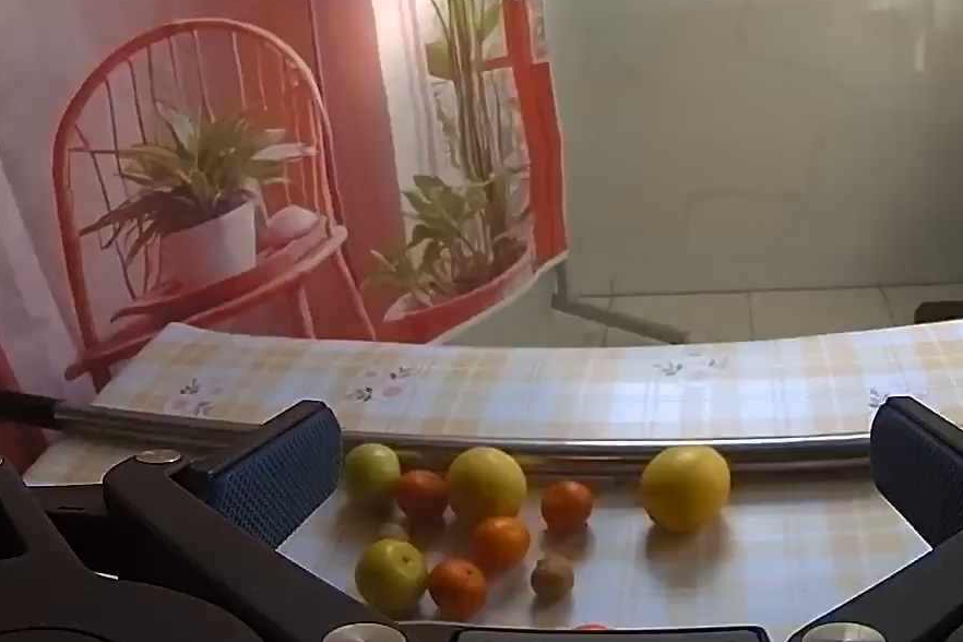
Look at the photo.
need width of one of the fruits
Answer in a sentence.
A gripper closing on one of the fruits needs an opening of about 0.053 m.
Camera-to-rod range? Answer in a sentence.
Measured from the camera, the rod is 0.576 m away.
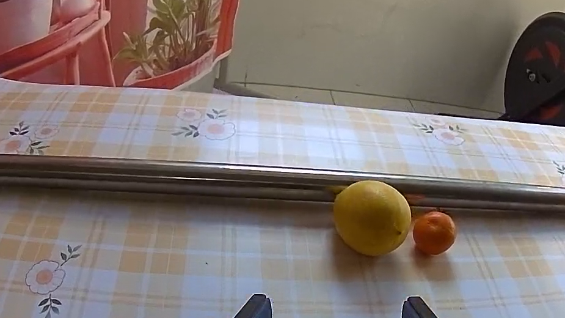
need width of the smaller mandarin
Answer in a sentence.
A gripper closing on the smaller mandarin needs an opening of about 0.037 m.
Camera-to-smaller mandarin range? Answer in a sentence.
Measured from the camera, the smaller mandarin is 0.361 m away.
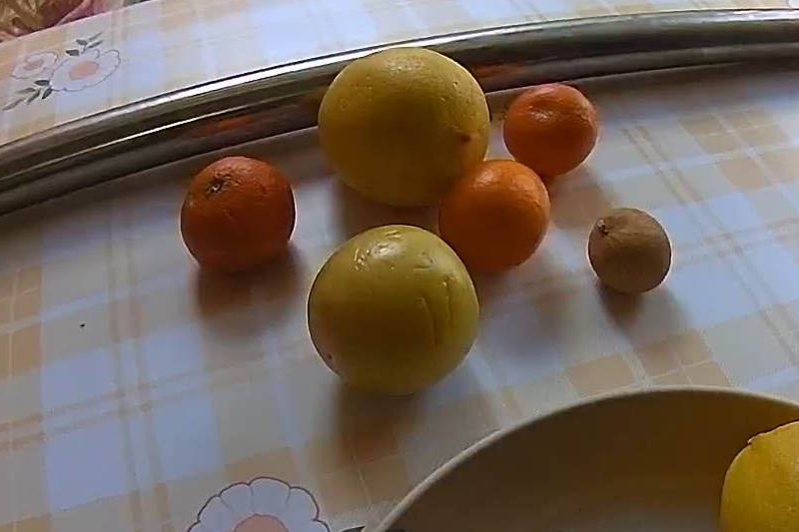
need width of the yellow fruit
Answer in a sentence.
A gripper closing on the yellow fruit needs an opening of about 0.046 m.
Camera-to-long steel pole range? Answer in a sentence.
Measured from the camera, the long steel pole is 0.250 m away.
